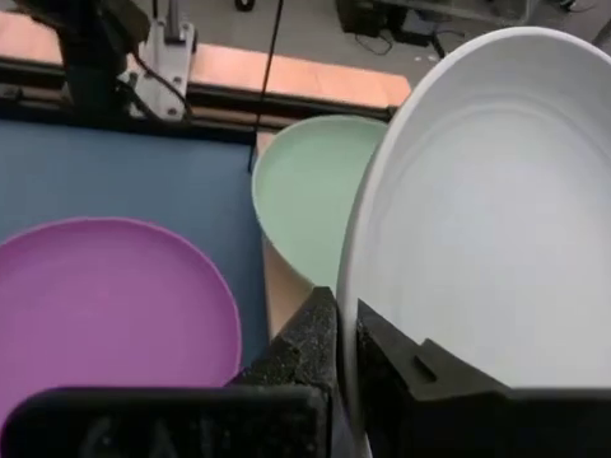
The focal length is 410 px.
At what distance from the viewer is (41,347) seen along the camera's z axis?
0.843 feet

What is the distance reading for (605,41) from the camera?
284.2 cm

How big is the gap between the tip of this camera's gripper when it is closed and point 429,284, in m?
0.04

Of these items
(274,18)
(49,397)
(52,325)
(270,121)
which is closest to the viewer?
(49,397)

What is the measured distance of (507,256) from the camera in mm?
153

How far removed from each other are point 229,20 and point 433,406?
2507mm

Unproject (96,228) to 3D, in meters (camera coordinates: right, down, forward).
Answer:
(-0.155, 0.000, 0.300)

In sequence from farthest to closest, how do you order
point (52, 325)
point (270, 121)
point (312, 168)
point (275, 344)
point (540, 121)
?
point (270, 121) → point (312, 168) → point (52, 325) → point (540, 121) → point (275, 344)

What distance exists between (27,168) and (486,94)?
362mm

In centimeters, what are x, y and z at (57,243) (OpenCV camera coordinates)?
(-17.8, 1.0, 29.0)

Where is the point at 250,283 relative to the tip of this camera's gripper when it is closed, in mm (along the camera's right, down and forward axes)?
(-52, 24, 221)

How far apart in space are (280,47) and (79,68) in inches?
79.59

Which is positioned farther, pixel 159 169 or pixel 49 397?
pixel 159 169

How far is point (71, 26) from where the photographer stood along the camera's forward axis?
0.32 meters

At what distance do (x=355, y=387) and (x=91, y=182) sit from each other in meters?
0.34

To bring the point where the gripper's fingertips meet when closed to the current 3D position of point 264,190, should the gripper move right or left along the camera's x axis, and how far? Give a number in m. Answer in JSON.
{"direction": "left", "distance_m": 0.038}

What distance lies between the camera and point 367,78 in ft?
1.87

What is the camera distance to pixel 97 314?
278 millimetres

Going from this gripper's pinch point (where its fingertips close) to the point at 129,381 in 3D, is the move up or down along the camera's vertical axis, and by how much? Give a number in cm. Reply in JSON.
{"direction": "down", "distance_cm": 7.8}

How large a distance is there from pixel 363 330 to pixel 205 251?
0.27 meters

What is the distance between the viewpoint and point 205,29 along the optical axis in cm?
212.1

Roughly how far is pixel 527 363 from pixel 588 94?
0.10 metres

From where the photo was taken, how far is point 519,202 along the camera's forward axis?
0.512 feet

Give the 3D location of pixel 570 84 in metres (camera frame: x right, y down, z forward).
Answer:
(0.097, -0.053, 0.153)

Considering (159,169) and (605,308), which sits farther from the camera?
(159,169)

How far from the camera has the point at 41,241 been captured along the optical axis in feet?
0.94

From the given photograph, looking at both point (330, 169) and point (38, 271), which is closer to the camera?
point (38, 271)
